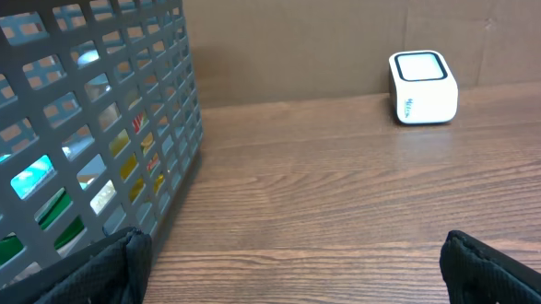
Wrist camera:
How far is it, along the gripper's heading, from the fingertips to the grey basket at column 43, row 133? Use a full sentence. The fingertips would draw level with the grey basket after a forward move of 2.9 inches.
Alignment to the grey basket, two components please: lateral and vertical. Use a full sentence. The sideways and vertical offset from the gripper's axis to the grey basket is 5.2 inches left and 0.2 inches up.
